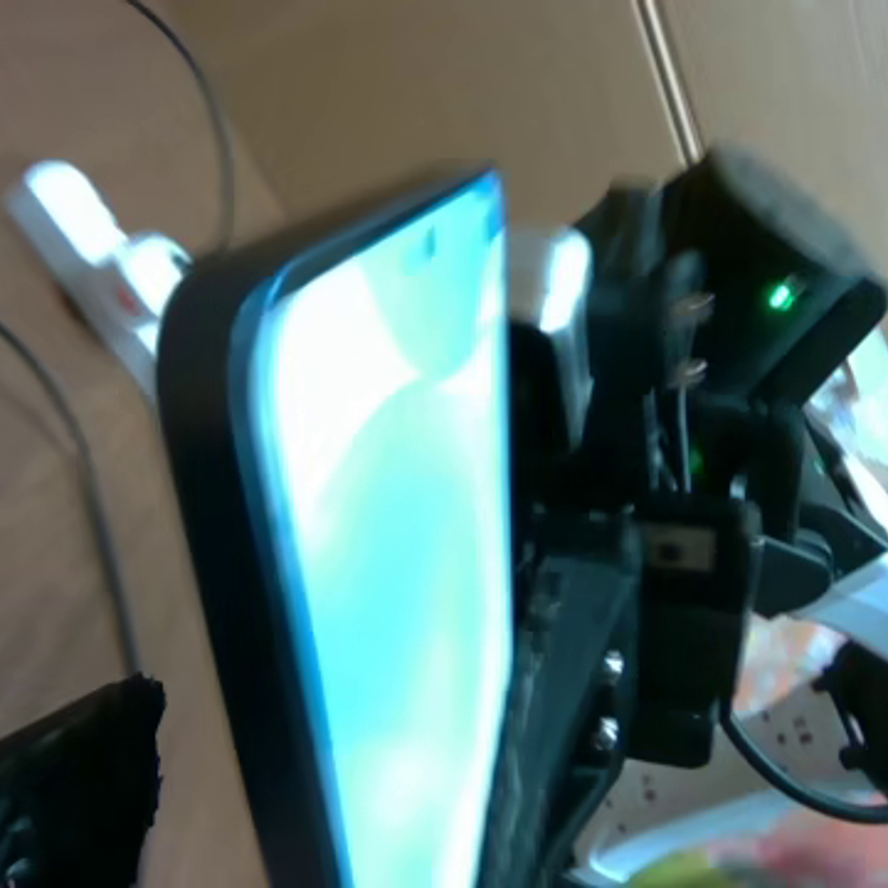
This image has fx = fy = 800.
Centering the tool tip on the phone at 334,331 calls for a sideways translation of 1.5 cm left.
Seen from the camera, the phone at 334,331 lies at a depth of 6.0 cm.
